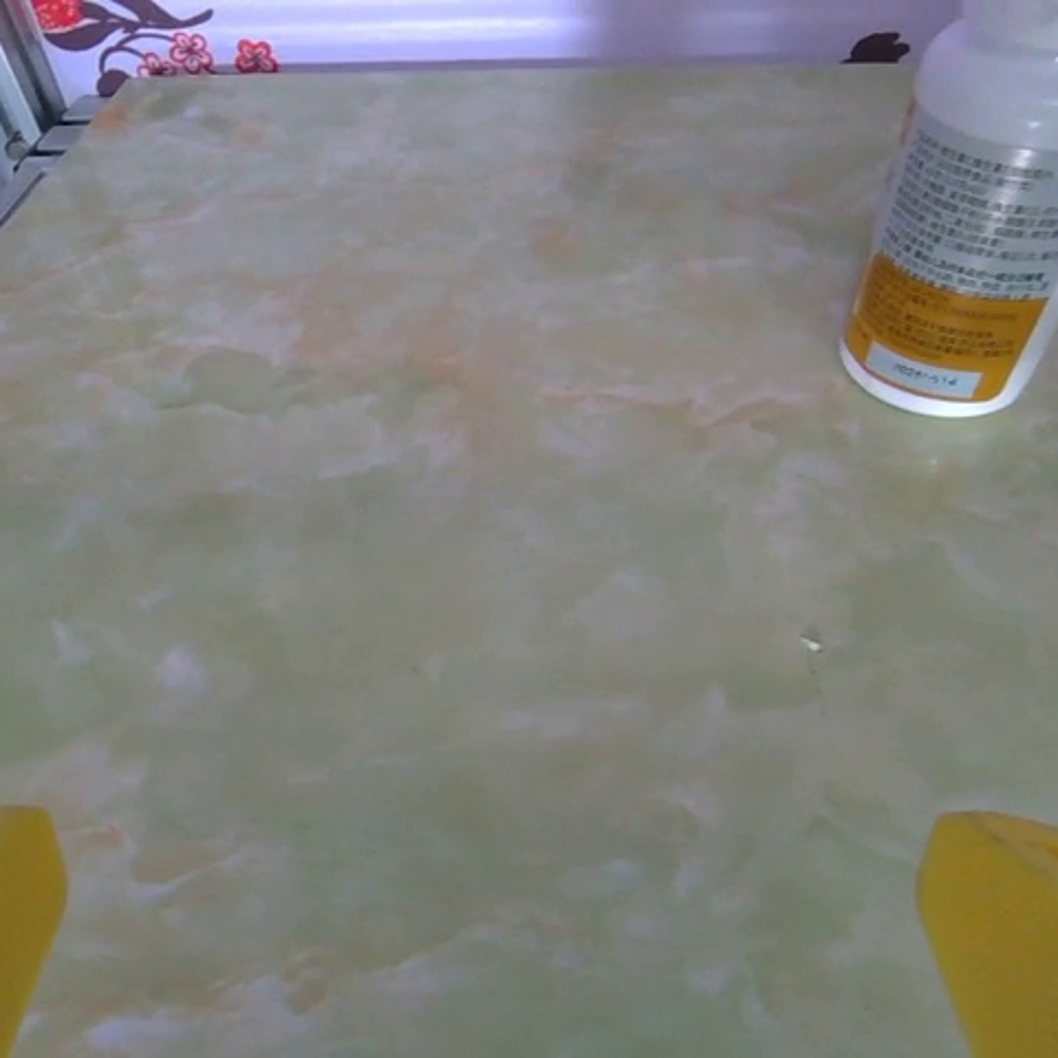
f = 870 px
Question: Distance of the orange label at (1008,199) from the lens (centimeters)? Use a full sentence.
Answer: From the viewpoint of this photo, the orange label at (1008,199) is 18.4 centimeters away.

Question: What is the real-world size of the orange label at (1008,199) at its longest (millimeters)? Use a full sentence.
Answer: The physical length of the orange label at (1008,199) comes to roughly 62 millimeters.

